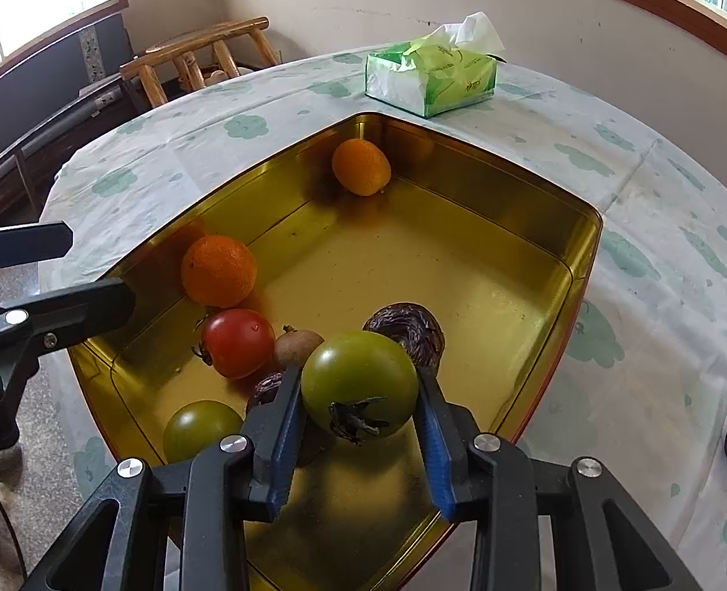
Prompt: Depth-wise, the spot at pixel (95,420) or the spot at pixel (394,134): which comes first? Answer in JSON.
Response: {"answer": "spot at pixel (95,420)"}

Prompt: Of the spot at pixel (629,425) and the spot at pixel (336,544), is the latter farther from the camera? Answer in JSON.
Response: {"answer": false}

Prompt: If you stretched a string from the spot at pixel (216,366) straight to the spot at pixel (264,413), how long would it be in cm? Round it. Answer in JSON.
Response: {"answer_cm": 6}

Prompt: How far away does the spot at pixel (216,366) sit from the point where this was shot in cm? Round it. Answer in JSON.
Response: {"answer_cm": 14}

